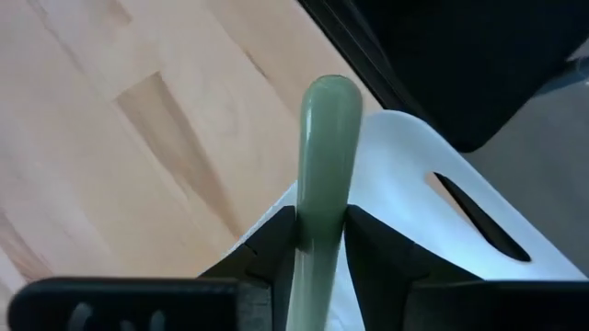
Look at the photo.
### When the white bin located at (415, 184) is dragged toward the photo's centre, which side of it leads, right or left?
left

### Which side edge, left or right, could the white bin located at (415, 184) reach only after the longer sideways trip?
left

